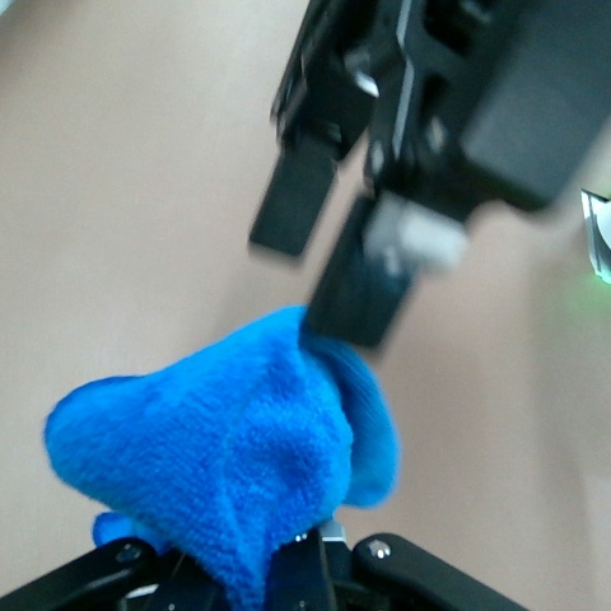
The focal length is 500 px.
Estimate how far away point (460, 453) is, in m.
0.57
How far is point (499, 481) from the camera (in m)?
0.57
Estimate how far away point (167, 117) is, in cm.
65.8
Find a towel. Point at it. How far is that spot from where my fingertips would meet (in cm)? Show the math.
Where the fingertips would meet: at (269, 497), depth ~ 16.4 cm
Towel: at (227, 465), depth ~ 10.3 cm
Forward = object depth - fingertip depth = 10.3 - 16.4 = -6.1 cm
Right of the fingertips ~ -0.5 cm
Down from the fingertips ~ -3.0 cm
Distance = sqrt(forward**2 + right**2 + down**2) = sqrt((-6.1)**2 + (-0.5)**2 + (-3.0)**2) = 6.8 cm
